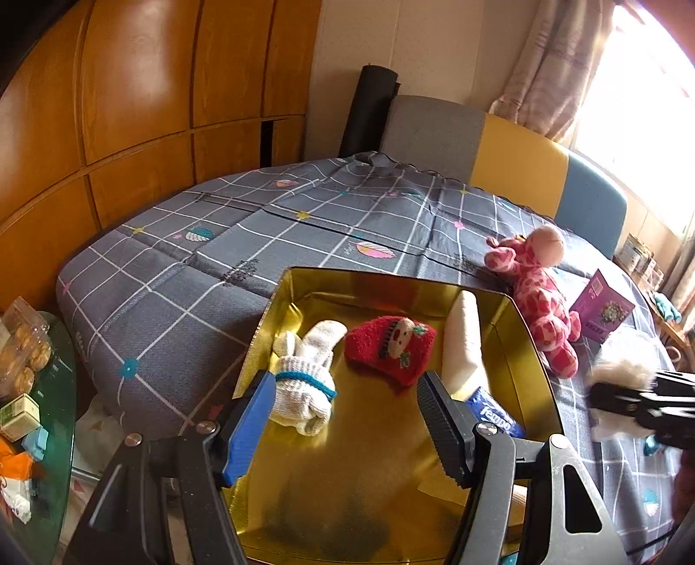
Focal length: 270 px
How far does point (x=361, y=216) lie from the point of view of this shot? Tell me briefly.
The z-distance from the camera to point (x=361, y=216) is 534 millimetres.
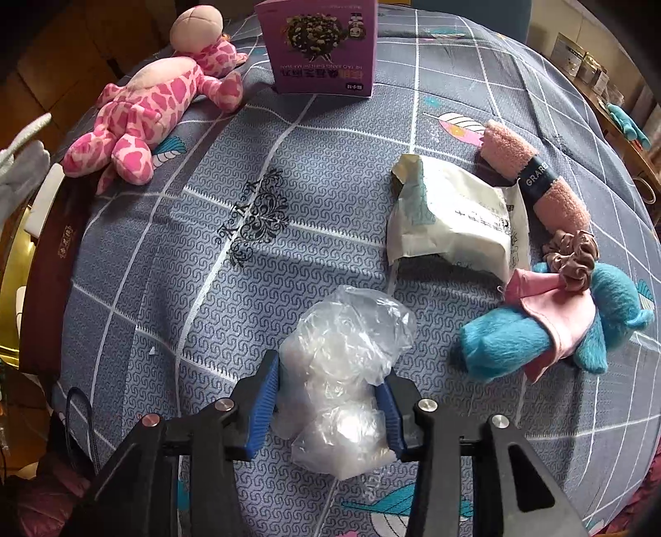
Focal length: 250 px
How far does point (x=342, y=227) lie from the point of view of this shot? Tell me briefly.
The z-distance from the camera to point (x=342, y=227) is 157 millimetres.
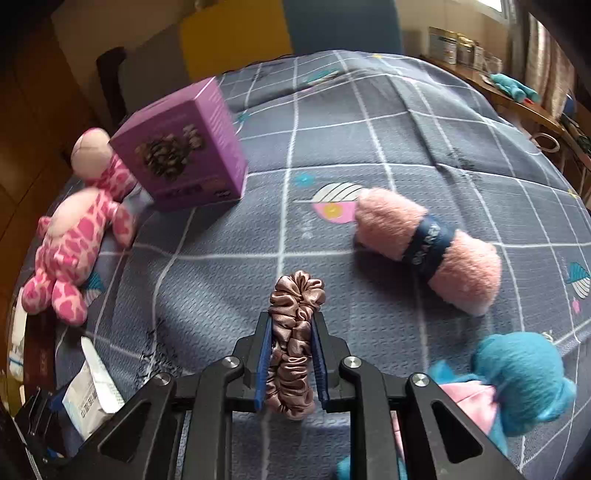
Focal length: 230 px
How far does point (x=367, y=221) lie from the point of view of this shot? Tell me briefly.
The z-distance from the camera to point (x=367, y=221) is 146 millimetres.
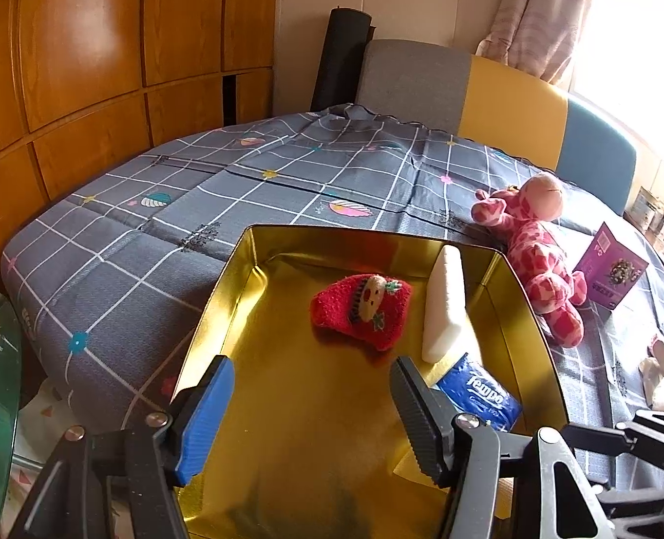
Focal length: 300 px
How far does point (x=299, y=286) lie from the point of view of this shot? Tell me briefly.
The z-distance from the camera to point (x=299, y=286) is 299 millimetres.
